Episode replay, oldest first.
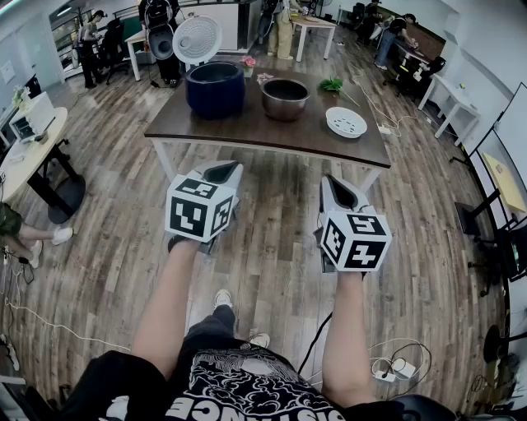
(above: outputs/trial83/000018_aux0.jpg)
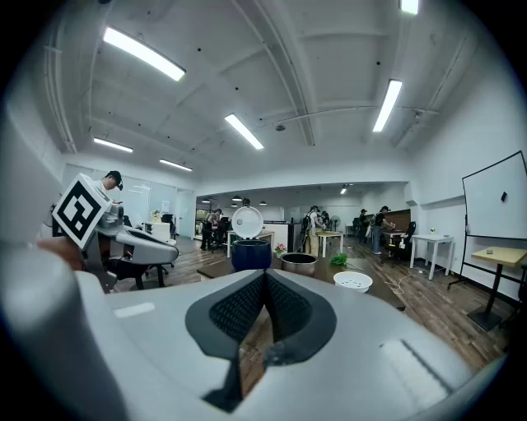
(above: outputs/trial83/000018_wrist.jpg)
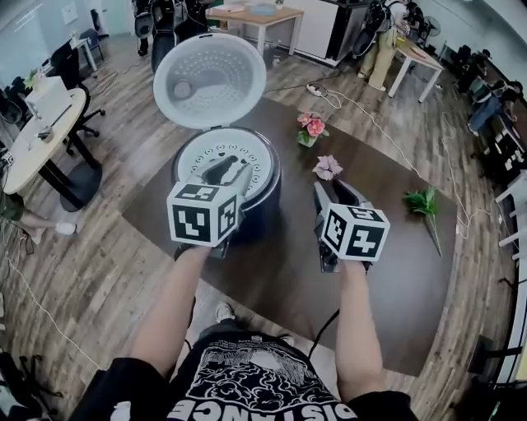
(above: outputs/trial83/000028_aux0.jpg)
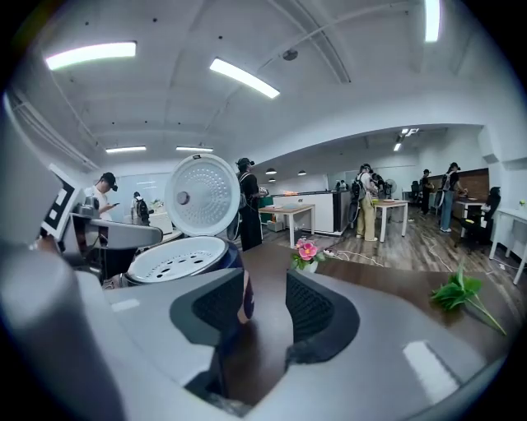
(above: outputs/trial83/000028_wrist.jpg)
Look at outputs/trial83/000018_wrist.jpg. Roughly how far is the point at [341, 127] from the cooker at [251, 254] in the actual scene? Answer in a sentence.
The distance is about 11.5 feet.
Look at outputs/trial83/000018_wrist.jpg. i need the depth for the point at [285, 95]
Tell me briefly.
Close to 6.6 feet.
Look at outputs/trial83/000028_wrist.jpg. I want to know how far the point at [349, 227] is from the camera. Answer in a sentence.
It's 9.5 feet away.
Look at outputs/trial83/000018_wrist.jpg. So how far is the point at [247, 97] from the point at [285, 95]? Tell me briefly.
Best guess: 2.6 feet.
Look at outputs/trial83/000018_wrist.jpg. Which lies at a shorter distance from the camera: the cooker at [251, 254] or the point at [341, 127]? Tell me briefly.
the cooker at [251, 254]
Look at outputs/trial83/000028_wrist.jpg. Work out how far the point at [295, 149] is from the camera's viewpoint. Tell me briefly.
Roughly 9.5 feet.
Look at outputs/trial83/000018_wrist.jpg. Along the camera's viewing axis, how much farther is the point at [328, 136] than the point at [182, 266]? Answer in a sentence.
Depth difference is 2.1 feet.
